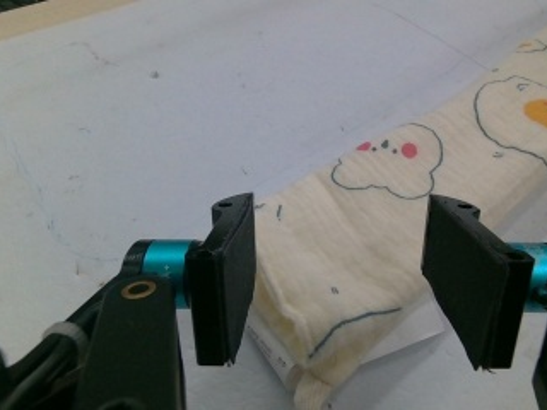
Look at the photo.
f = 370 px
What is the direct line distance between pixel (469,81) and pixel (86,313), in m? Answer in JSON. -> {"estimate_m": 0.268}
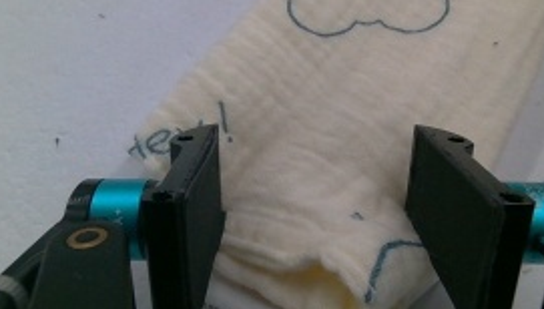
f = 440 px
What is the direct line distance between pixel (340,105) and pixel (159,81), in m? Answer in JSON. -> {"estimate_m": 0.060}
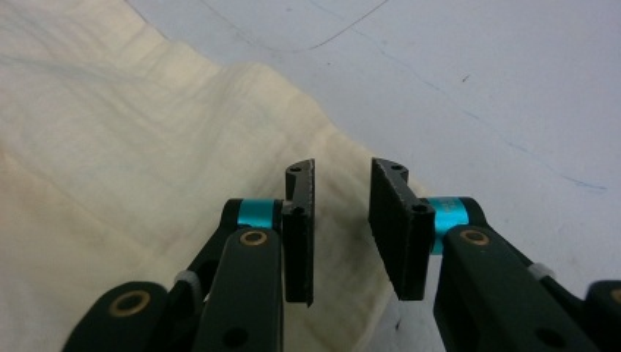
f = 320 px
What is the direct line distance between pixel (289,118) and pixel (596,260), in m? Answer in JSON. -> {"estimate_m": 0.114}
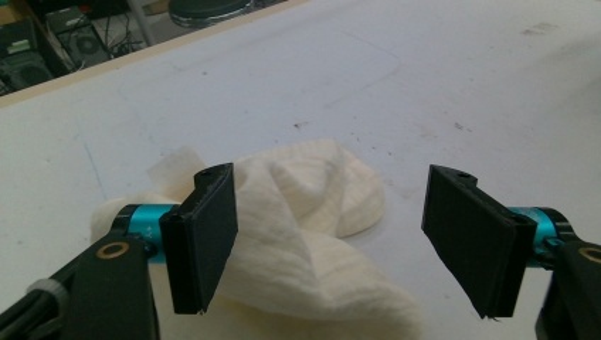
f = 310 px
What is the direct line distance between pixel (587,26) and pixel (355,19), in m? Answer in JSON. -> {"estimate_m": 0.295}
